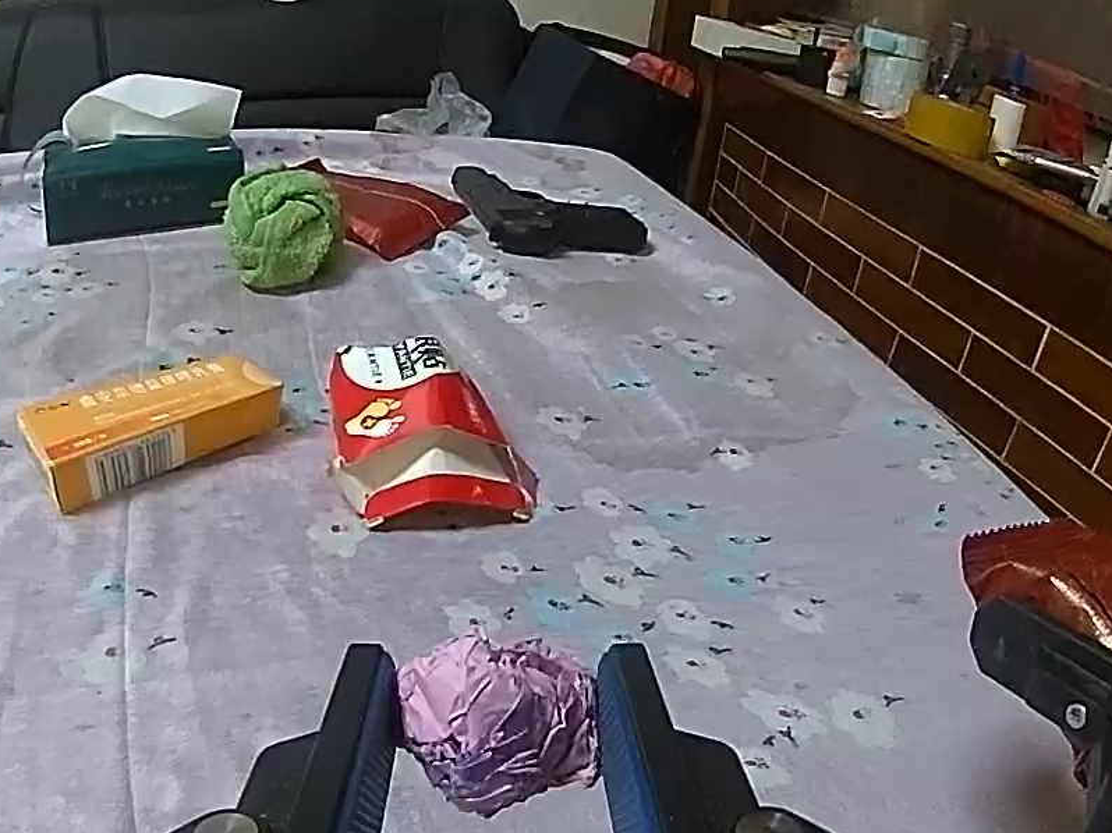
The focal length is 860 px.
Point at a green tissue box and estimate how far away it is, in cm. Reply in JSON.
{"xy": [144, 173], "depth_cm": 52.0}
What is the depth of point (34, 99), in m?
1.303
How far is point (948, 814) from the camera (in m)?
0.225
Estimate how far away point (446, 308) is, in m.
0.484
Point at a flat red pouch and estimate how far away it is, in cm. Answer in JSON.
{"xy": [399, 209], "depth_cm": 56.8}
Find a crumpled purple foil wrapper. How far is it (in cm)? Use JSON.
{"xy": [493, 725], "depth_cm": 10.3}
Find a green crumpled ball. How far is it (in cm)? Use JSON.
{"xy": [280, 227], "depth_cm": 46.4}
